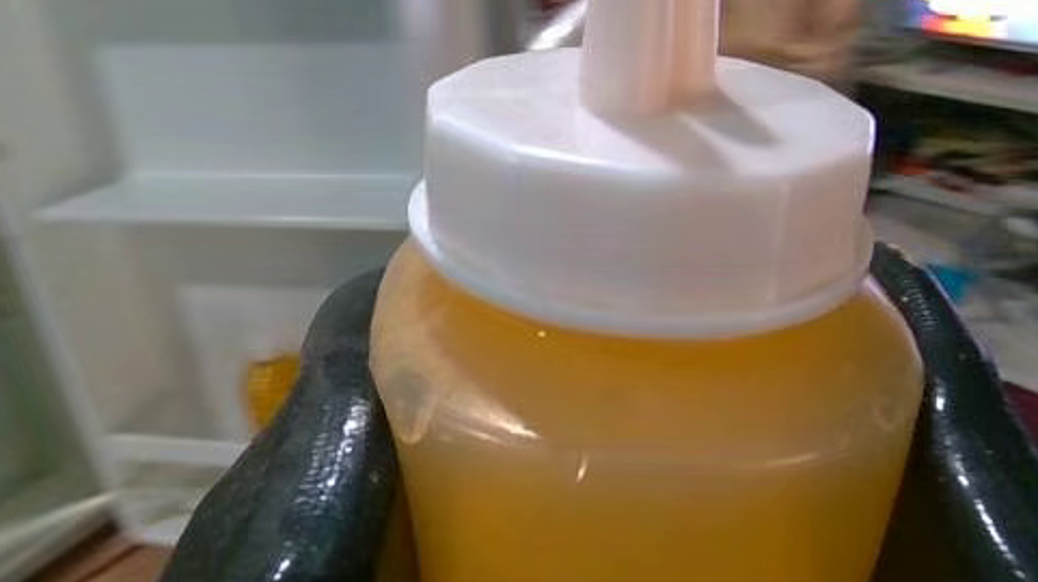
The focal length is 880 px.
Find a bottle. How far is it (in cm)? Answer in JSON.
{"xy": [648, 376], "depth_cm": 6.0}
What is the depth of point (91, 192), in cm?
70.1
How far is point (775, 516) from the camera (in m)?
0.060
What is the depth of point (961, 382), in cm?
6.8
